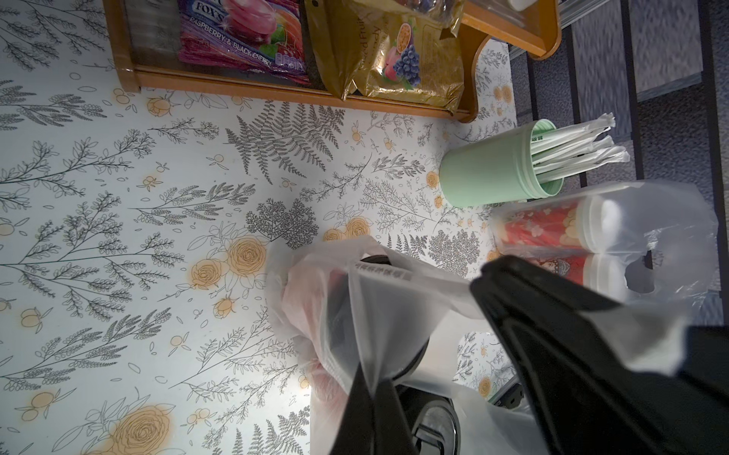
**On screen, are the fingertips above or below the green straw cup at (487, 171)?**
below

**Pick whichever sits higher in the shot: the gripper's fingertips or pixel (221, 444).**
the gripper's fingertips

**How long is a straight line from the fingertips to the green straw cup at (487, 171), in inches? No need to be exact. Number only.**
14

